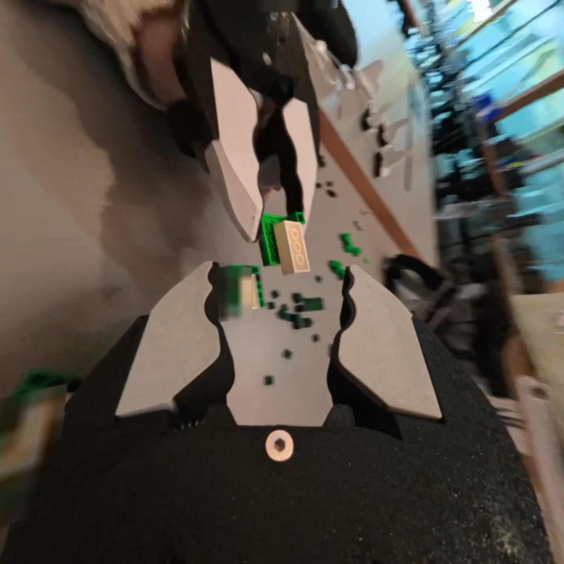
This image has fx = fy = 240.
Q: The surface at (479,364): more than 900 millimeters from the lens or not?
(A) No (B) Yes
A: B
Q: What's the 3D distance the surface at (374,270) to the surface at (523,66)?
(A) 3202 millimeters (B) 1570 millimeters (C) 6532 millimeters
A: C
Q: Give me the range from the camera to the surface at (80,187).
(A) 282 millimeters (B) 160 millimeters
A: B
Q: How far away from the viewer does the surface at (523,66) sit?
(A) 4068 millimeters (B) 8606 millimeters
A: A
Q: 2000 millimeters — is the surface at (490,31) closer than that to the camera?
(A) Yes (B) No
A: B
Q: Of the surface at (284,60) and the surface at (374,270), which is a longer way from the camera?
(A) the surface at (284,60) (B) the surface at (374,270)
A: B
